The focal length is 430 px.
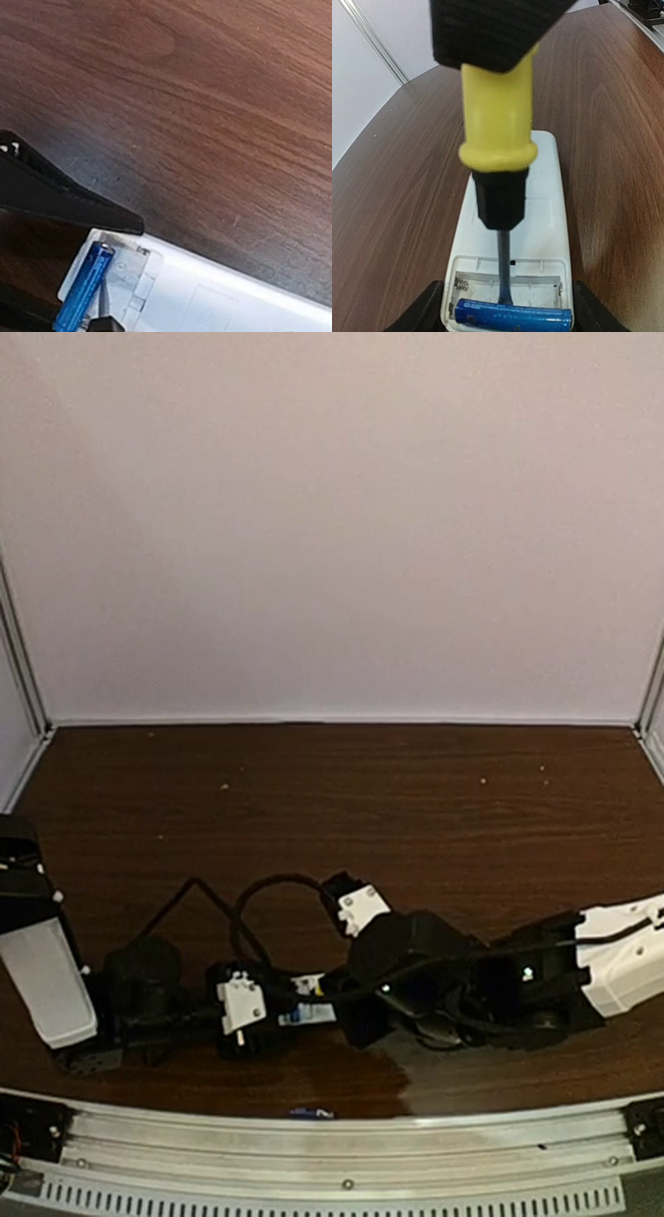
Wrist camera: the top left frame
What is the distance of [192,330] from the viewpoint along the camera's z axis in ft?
0.536

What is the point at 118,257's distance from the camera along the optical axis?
0.567 feet

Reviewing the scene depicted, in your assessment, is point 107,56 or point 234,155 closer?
point 234,155

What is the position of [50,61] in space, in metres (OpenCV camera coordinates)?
(-0.074, -0.068, 0.266)

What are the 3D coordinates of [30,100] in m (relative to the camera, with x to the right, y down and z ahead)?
(-0.083, -0.040, 0.255)

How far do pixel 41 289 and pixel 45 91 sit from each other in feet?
0.398

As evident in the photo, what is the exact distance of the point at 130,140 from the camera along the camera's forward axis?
0.238 metres

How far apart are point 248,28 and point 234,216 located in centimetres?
12.3

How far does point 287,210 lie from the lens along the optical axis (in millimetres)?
215

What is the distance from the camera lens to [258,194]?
22.0 centimetres

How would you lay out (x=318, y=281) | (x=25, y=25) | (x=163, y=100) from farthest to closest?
(x=25, y=25), (x=163, y=100), (x=318, y=281)

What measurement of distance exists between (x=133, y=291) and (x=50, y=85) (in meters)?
0.147

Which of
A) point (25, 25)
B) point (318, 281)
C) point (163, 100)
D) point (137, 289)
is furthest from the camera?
point (25, 25)

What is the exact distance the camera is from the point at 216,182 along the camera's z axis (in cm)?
22.4

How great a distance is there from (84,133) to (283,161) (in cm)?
11.2

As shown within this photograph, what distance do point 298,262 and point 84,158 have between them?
127 millimetres

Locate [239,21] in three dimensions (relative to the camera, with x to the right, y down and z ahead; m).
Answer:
(0.050, -0.093, 0.267)

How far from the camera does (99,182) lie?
0.230 meters

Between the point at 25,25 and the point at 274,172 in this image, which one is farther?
the point at 25,25

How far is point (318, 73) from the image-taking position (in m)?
0.247

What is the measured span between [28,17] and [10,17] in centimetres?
1.5

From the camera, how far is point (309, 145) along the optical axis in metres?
0.229

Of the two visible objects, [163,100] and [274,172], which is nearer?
[274,172]
